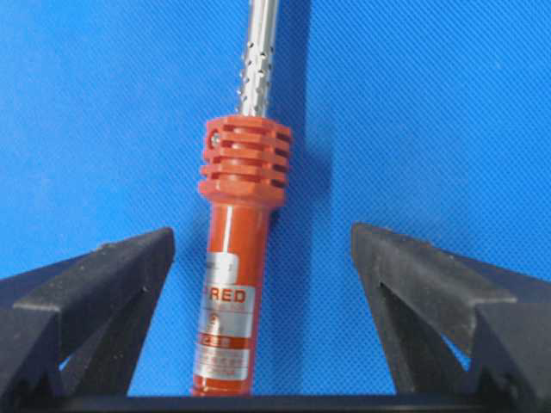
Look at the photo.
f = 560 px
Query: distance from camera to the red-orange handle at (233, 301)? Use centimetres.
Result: 13.1 cm
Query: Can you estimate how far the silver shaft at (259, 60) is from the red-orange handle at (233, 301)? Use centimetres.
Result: 6.1 cm
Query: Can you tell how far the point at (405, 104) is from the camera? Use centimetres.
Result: 15.1 cm
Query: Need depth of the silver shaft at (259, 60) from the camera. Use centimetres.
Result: 14.2 cm
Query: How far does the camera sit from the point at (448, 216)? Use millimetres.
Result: 147 mm
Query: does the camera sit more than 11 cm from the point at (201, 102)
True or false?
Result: true
